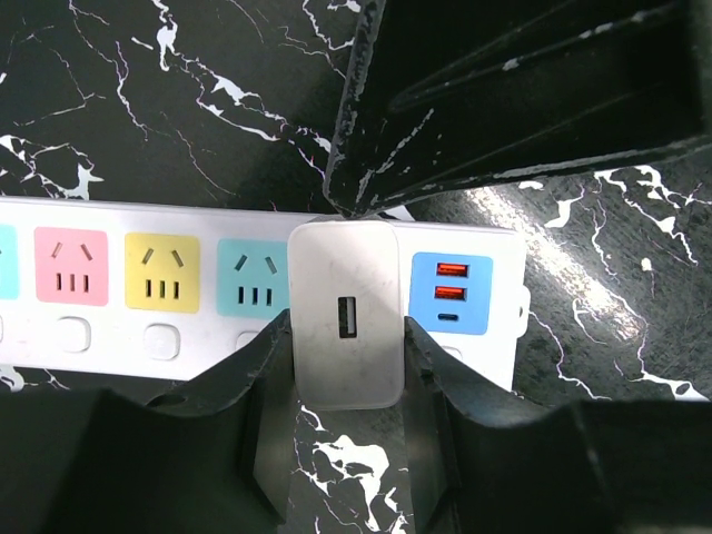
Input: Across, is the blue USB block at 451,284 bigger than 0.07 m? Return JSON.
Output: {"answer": false}
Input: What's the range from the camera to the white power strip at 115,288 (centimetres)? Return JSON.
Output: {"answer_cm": 19.1}
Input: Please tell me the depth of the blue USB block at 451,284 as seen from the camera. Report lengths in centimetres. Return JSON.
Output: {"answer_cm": 18.3}
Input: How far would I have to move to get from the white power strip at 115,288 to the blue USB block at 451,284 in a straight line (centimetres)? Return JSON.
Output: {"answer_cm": 14.7}
